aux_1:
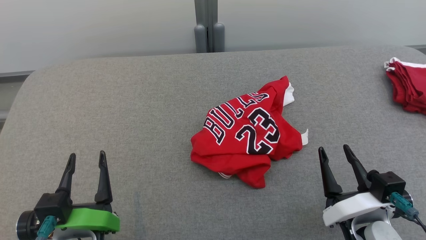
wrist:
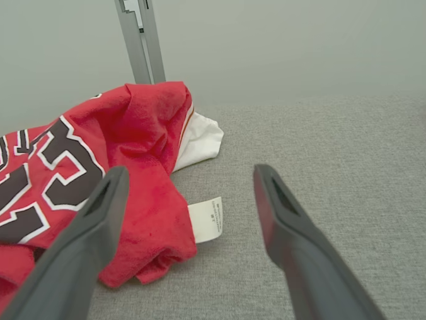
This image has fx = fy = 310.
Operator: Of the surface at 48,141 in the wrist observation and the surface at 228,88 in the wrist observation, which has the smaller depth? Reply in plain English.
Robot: That would be the surface at 48,141 in the wrist observation.
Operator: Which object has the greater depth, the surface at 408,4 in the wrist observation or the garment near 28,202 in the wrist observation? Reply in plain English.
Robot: The surface at 408,4 in the wrist observation is the farther one.
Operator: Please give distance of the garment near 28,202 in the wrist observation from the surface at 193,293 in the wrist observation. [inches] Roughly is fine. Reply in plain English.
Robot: Around 5 inches.
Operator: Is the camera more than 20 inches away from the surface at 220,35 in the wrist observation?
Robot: Yep.
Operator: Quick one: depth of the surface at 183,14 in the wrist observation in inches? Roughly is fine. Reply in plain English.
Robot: About 26 inches.
